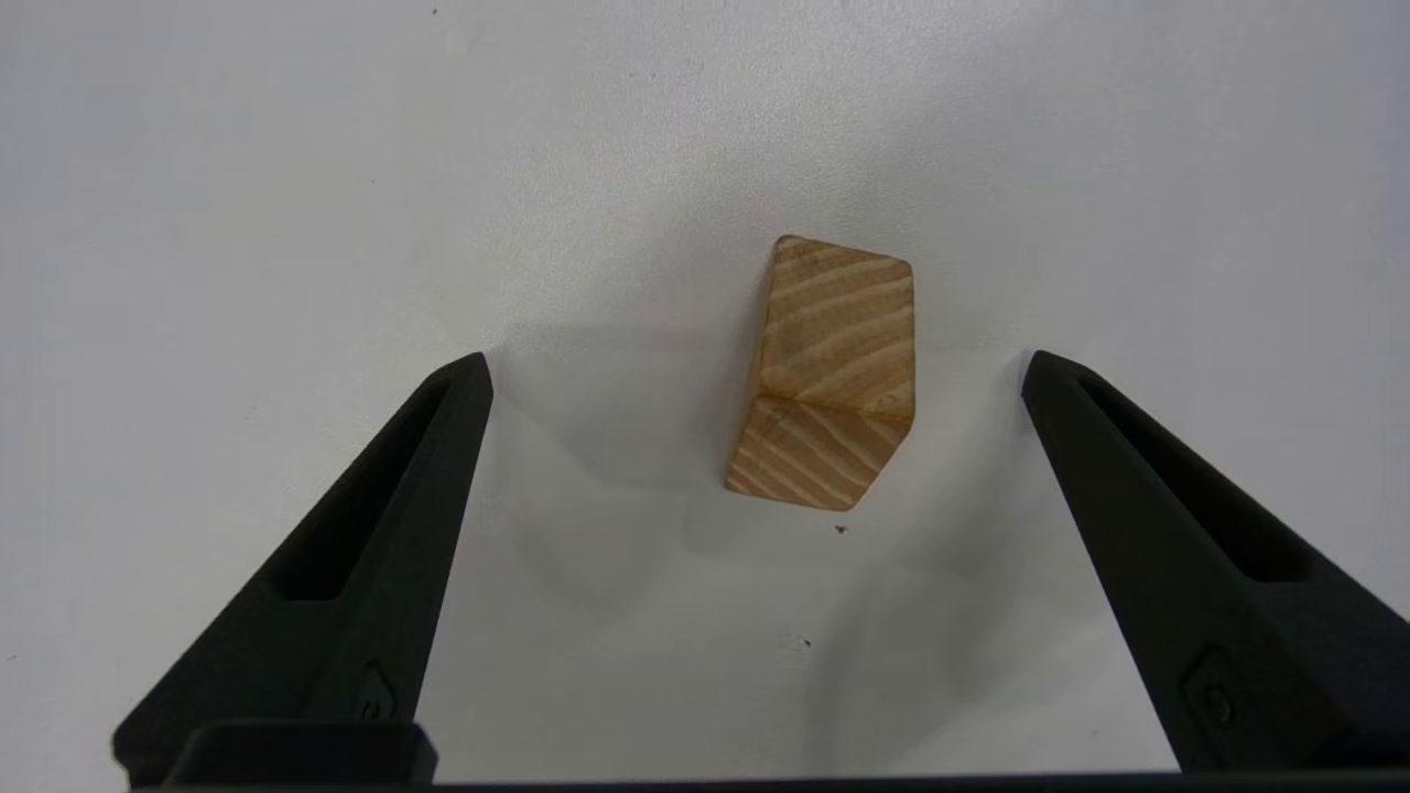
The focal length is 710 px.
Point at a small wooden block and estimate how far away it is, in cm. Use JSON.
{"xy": [830, 409], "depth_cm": 10.9}
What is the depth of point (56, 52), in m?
0.121
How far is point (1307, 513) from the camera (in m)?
0.136
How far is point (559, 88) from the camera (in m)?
0.122
